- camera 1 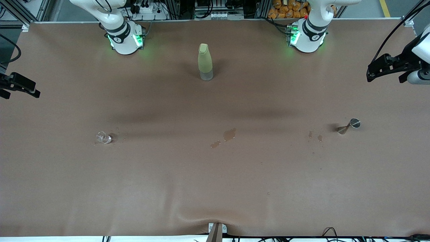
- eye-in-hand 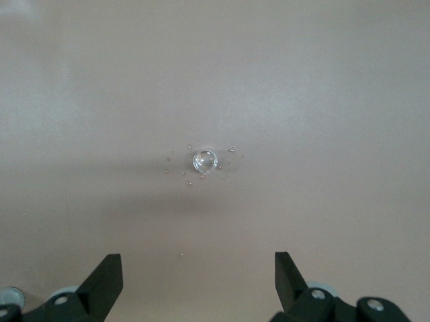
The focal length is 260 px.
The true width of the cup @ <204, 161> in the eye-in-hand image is 5.8 cm.
